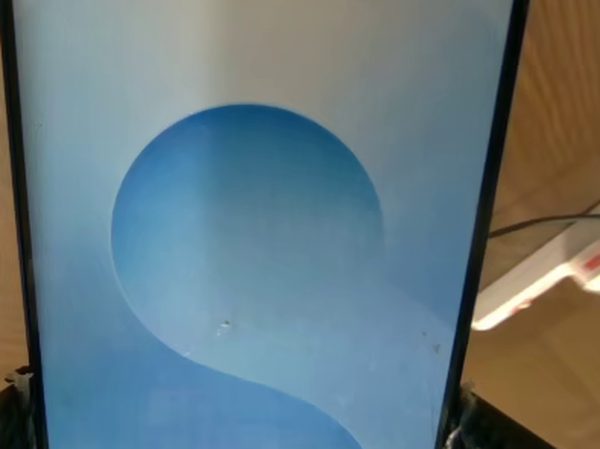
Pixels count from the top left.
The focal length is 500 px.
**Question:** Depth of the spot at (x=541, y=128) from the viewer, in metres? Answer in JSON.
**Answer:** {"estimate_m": 0.308}

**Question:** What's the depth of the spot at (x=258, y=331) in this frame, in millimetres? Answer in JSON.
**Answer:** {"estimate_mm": 81}

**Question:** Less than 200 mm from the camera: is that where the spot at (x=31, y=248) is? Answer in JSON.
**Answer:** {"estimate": true}

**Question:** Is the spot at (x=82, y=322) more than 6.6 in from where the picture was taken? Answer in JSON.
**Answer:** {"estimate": false}

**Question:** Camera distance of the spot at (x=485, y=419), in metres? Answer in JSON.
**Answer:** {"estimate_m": 0.087}

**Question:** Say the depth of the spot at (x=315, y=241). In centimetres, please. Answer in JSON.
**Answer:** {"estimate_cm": 7.8}

